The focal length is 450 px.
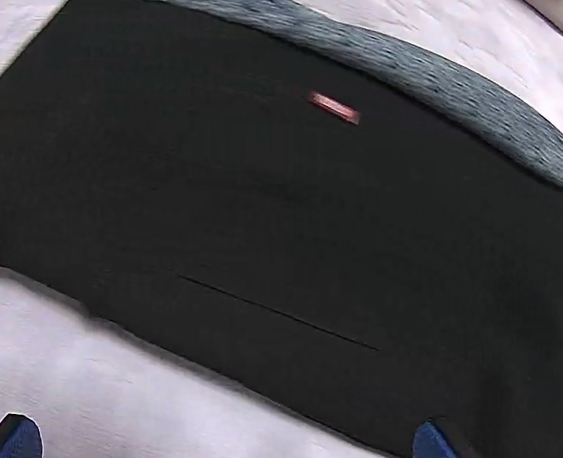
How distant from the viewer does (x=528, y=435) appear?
0.664 ft

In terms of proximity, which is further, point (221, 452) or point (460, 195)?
point (460, 195)

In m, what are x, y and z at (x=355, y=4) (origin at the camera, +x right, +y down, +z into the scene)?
(0.051, -0.145, 0.268)

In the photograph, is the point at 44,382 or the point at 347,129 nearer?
the point at 44,382

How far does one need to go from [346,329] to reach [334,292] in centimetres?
1.7

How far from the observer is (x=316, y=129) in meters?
0.220

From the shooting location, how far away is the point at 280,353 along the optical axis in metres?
0.187

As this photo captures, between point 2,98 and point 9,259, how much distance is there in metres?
0.084

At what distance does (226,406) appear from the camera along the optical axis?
17.7 cm

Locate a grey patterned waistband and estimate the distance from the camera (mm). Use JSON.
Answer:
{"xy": [478, 109], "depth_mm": 241}

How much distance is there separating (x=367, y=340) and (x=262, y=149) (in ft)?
0.326

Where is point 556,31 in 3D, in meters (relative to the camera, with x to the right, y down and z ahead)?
(0.255, -0.187, 0.334)

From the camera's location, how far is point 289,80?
0.224 m

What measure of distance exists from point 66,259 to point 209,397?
0.273 ft

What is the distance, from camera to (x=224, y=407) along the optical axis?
176mm

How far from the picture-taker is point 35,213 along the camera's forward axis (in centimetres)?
17.4

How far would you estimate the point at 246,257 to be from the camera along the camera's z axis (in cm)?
19.5
